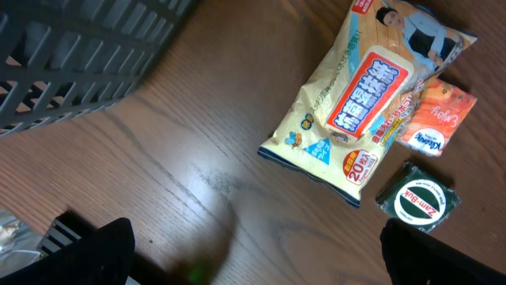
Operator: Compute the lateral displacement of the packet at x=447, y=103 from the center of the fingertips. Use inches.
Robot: right by 7.9 in
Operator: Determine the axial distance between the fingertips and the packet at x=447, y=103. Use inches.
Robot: approximately 7.3 in
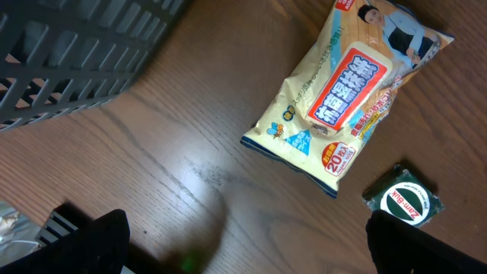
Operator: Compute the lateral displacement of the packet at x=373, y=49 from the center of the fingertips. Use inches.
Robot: right by 5.0 in
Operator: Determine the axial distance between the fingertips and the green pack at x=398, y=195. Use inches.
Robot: approximately 6.4 in
